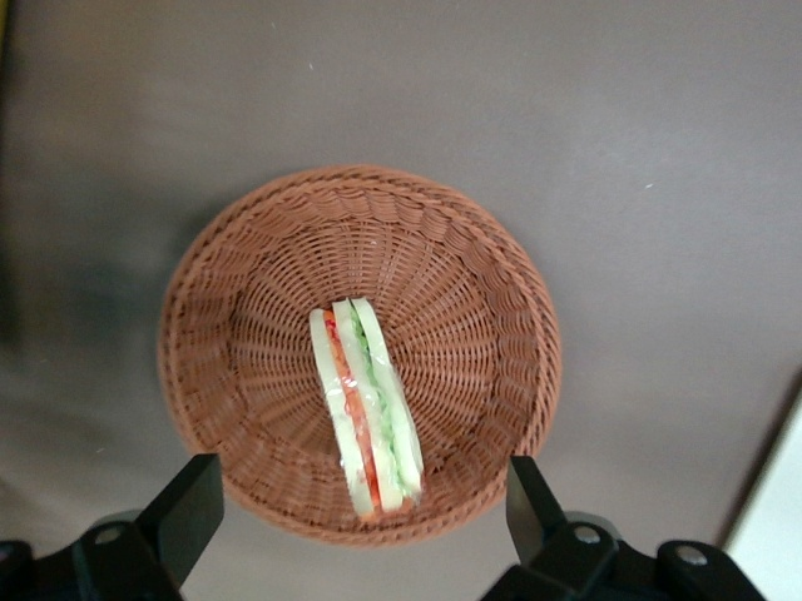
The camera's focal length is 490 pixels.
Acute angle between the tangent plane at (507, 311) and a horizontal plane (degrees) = 62
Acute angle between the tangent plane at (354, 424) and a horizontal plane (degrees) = 42
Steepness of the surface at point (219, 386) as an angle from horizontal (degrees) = 59
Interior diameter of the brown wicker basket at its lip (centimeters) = 27.2
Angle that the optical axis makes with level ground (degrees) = 77
